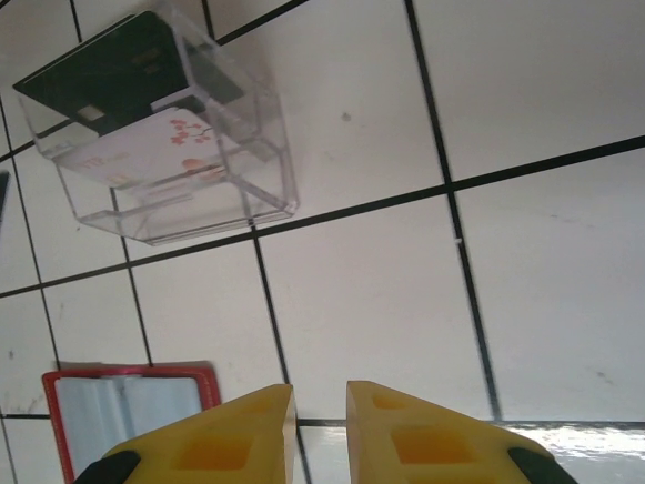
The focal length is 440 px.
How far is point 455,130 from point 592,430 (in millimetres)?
126

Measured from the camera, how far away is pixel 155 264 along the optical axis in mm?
261

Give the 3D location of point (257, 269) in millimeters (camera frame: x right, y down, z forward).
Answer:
(-34, 14, 228)

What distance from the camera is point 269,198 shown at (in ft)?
0.707

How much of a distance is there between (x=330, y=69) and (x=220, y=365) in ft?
0.549

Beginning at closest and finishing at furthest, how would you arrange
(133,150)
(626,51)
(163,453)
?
(163,453), (626,51), (133,150)

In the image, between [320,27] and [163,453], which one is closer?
[163,453]

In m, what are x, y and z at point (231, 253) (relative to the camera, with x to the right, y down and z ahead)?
(-0.049, 0.006, 0.234)

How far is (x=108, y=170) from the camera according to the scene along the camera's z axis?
213mm

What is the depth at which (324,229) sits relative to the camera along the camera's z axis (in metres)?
0.208

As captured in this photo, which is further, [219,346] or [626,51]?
[219,346]

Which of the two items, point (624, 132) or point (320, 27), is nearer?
point (624, 132)

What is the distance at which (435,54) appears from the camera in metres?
0.178

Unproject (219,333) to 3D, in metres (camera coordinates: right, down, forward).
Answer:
(-0.058, 0.051, 0.244)

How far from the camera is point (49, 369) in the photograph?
1.062 feet

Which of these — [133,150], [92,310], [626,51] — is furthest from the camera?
[92,310]

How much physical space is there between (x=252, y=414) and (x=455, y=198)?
13.4 centimetres

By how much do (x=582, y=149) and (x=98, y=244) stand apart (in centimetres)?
27.3

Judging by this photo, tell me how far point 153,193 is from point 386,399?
0.201 meters

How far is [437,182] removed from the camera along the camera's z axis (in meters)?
0.183

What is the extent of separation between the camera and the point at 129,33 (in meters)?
0.164

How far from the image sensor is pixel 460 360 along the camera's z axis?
0.186 m

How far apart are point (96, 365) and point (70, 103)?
7.20 inches
